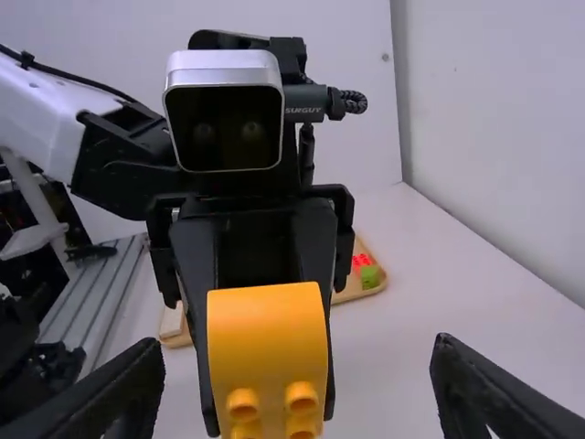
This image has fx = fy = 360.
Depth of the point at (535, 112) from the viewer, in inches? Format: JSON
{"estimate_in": 19.6}
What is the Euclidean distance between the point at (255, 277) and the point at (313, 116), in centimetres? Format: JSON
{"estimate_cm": 8.6}
